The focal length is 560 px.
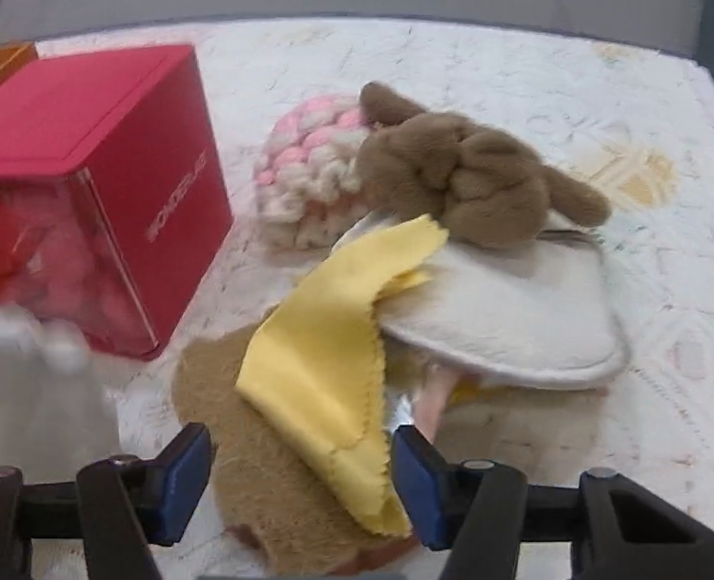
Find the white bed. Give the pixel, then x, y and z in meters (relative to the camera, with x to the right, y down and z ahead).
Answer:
[691, 322], at (0.191, 0.017, 0.282)

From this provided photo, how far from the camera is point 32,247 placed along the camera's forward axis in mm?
244

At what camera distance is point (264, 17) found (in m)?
1.764

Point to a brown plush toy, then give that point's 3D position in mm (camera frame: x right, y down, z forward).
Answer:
(464, 171), at (46, -50, 234)

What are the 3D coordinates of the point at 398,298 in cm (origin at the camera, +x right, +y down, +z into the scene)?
(1.5, 0.3, 19.8)

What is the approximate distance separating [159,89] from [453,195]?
14.4 centimetres

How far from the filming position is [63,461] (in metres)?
0.193

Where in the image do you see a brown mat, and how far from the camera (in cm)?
[267,512], 19.4 cm

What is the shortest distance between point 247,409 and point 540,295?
12.8cm

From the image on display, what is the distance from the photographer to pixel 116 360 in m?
0.283

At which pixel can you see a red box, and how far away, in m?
(131, 126), 0.227 m

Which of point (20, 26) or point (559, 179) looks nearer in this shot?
point (559, 179)

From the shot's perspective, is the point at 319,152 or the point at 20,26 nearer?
the point at 319,152

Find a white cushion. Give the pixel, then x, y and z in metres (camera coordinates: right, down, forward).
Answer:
(502, 315), at (0.052, 0.009, 0.198)

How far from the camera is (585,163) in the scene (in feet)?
1.260

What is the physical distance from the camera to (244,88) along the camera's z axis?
1.579 feet

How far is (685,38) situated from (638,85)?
4.544 feet

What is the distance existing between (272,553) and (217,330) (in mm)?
140

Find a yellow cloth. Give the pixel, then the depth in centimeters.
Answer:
[320,353], 20.2 centimeters

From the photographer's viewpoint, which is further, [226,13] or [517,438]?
[226,13]

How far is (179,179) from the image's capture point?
0.280 meters

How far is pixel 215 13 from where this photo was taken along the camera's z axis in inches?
69.93

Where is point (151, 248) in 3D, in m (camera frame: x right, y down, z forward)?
(-0.099, -0.020, 0.262)
